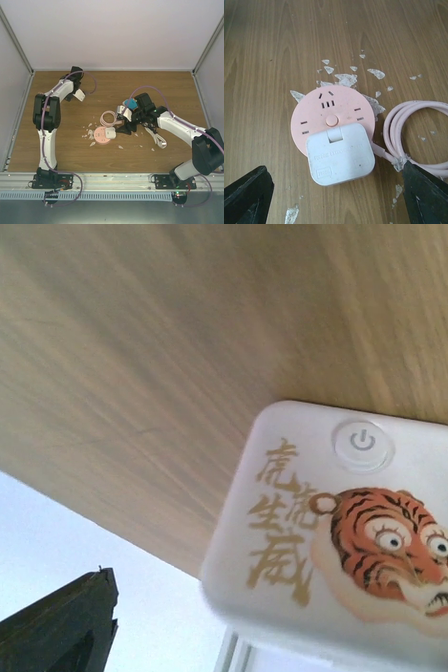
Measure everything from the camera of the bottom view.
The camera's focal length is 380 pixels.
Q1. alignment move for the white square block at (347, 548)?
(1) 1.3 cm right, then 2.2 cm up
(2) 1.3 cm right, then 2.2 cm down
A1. 1

